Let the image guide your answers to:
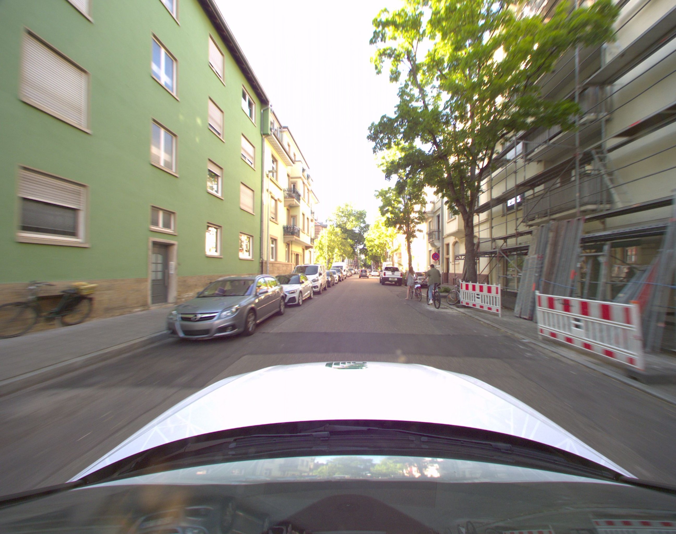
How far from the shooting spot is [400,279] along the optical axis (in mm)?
23982

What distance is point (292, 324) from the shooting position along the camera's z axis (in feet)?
24.2

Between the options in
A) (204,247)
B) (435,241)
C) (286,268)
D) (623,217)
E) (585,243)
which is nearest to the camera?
(623,217)

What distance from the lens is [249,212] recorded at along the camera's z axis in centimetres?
1599

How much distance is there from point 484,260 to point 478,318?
942 centimetres

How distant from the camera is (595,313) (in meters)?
4.35

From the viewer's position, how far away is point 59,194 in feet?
20.2

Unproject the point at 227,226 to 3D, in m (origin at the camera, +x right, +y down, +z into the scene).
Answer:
(-6.22, -2.06, 13.67)

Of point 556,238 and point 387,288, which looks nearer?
point 556,238

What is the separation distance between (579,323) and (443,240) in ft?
67.7

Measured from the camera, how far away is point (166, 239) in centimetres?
934

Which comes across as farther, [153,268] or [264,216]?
[264,216]

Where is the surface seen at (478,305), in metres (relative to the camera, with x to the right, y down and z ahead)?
(5.11, 1.48, 9.49)

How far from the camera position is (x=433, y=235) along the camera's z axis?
2772 cm

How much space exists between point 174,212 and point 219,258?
3.53 meters

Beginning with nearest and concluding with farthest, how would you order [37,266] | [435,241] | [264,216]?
1. [37,266]
2. [264,216]
3. [435,241]

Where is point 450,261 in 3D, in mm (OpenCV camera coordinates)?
(9637, -362, 22589)

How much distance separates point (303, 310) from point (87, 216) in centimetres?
677

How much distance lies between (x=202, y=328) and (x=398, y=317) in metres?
5.43

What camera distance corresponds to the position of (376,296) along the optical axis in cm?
1414

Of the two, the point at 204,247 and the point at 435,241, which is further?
the point at 435,241

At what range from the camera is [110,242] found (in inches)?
288

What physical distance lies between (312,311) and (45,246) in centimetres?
704
